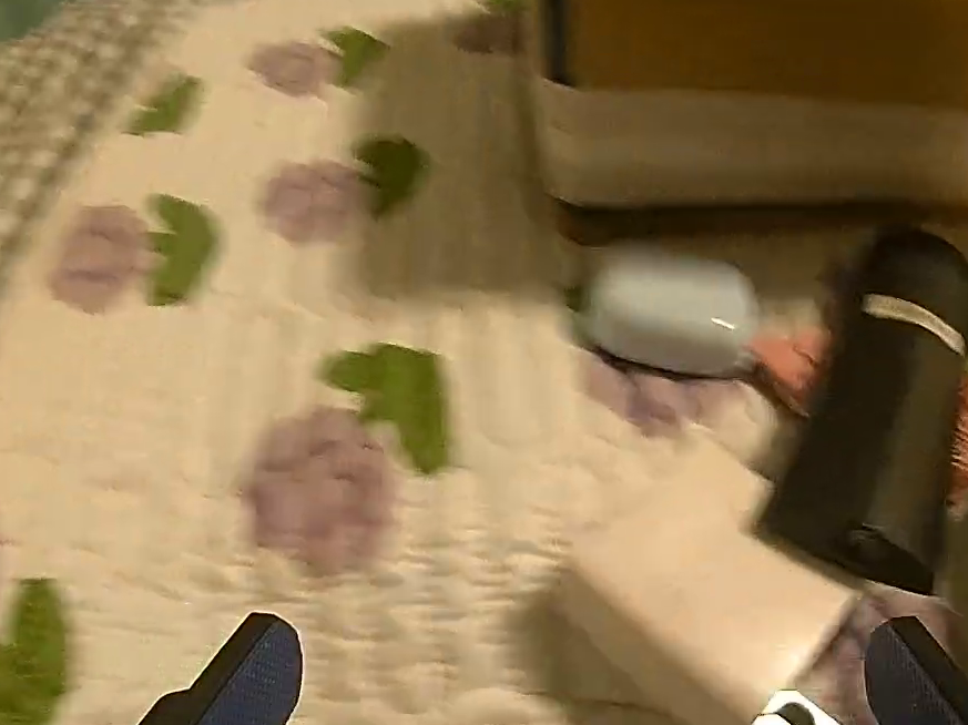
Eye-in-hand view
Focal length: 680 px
- To bring the open cardboard box at (831, 34) to the pale blue case at (674, 317), is the motion to the right or to the left in the image?
- left
- Answer up or down. In the frame, which way is the pale blue case at (674, 317) from the flat white box at (707, 620)?
- up
- In the wrist camera image, does the flat white box at (707, 620) need to be moved right or left to be at the long black box at (887, 410)?
- right
- If the robot picked up the pale blue case at (674, 317) and carried it to the flat white box at (707, 620), would that object end up farther from the camera or closer to it than where it started?
- closer
- Picture-wise, is the open cardboard box at (831, 34) up or down from the pale blue case at (674, 317)?
- up
